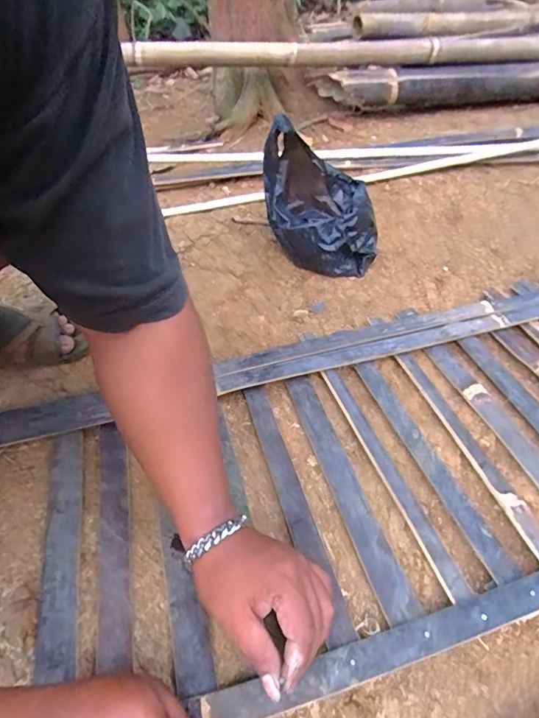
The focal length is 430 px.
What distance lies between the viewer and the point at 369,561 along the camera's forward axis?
0.42 m

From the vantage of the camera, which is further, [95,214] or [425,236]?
[425,236]

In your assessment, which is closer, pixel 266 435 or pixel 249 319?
pixel 266 435

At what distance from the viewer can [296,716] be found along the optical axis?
1.139 feet

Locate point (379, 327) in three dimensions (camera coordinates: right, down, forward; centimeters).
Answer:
(16.2, -4.7, 63.2)

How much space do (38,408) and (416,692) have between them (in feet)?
1.65

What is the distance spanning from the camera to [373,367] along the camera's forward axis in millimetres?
590

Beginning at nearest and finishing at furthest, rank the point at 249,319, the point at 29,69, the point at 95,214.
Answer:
1. the point at 29,69
2. the point at 95,214
3. the point at 249,319

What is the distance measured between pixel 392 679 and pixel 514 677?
0.347 ft

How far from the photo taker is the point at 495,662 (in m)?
0.37

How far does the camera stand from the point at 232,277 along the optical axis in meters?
0.75

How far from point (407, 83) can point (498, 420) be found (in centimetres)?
98.7

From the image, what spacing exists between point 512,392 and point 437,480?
0.582 feet

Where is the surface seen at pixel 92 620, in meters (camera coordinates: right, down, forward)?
(-0.163, 0.241, 0.396)

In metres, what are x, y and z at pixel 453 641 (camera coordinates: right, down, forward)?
(0.155, 0.237, 0.361)

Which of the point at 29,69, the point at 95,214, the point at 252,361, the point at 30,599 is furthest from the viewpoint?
the point at 252,361

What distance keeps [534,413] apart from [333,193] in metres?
0.48

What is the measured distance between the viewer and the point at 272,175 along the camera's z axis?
2.324 feet

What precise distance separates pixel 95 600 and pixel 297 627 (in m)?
0.21

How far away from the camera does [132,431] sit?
35.7 centimetres

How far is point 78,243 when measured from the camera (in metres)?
0.26

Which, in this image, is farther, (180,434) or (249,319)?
(249,319)

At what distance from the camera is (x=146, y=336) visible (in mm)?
335
